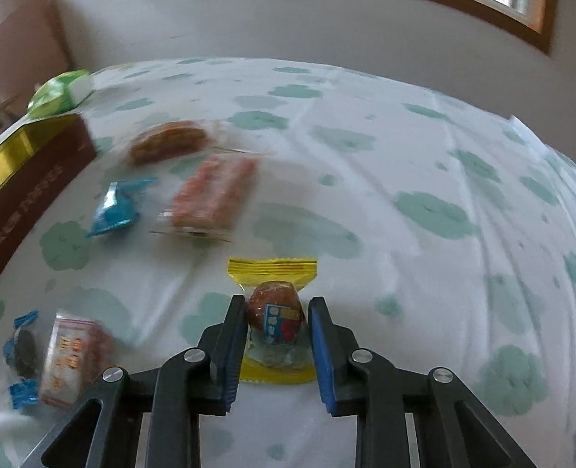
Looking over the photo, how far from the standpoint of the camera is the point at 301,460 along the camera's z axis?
91mm

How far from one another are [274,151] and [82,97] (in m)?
0.47

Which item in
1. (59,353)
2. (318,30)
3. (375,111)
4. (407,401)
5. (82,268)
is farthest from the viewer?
(318,30)

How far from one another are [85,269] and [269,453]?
163 mm

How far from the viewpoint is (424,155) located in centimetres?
25.2

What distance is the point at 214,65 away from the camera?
0.45 metres

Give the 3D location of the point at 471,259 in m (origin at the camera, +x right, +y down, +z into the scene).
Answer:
(0.136, 0.019, 0.167)

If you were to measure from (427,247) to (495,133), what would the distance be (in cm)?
33.9

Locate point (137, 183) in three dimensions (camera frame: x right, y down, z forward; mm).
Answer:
(-116, -39, 185)

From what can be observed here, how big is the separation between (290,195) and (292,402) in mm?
142

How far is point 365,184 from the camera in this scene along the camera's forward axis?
214mm

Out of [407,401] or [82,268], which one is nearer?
[407,401]

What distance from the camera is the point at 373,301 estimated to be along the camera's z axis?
146 mm

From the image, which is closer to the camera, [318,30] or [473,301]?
[473,301]

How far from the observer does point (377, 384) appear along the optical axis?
2.53 inches

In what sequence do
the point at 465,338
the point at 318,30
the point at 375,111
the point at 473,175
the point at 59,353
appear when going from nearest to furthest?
the point at 59,353
the point at 465,338
the point at 473,175
the point at 375,111
the point at 318,30

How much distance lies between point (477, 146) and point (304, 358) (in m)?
0.35

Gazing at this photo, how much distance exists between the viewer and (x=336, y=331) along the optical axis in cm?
9.1

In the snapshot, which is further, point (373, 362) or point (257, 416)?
point (257, 416)

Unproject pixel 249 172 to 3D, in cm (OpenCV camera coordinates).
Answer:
(-2.9, -4.7, 20.6)

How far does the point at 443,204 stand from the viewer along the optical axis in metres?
0.20

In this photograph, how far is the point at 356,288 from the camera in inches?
5.99

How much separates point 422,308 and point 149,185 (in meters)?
0.22
